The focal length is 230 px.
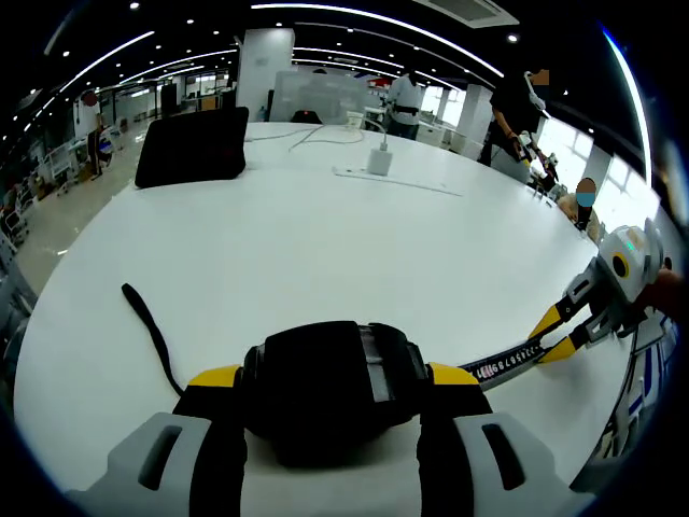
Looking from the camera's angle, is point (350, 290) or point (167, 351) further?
point (350, 290)

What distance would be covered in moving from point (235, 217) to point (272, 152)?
0.298 metres

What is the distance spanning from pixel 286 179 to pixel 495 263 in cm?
37.5

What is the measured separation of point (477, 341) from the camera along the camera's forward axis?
18.6cm

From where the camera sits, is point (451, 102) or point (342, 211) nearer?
point (342, 211)

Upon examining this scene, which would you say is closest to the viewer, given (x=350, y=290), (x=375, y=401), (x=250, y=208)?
(x=375, y=401)

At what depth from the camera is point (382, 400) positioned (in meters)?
0.070

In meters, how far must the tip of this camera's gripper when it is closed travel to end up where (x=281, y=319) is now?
0.083

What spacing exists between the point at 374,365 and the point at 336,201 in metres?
0.291

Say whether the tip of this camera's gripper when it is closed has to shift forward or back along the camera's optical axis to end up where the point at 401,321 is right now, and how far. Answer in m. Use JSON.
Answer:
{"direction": "forward", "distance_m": 0.081}

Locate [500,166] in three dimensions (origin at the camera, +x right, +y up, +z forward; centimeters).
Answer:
(104.1, 62.4, 110.1)

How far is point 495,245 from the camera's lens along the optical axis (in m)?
0.335

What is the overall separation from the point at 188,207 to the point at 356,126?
29.75 inches

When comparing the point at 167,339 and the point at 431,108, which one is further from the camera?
the point at 431,108

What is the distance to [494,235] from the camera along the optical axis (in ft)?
1.190

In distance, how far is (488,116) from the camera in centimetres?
396.4

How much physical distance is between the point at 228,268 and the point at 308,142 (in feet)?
1.705

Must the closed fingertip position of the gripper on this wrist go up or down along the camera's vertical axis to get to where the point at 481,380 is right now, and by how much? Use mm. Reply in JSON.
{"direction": "down", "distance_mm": 39}

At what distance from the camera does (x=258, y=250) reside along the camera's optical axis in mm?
235

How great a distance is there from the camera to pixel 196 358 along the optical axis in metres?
0.139

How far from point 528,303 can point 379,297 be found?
23.3 centimetres

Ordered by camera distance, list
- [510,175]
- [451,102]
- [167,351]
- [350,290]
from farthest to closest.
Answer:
[451,102], [510,175], [350,290], [167,351]

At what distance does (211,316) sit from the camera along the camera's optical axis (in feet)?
0.556

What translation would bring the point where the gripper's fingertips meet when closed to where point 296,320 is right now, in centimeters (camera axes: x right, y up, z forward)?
(-3.8, 1.1, 6.7)

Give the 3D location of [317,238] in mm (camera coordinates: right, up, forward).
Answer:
(-25, 29, 264)

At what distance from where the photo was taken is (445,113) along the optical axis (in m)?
4.849

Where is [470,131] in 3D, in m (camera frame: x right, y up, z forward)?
(3.472, 3.444, 4.510)
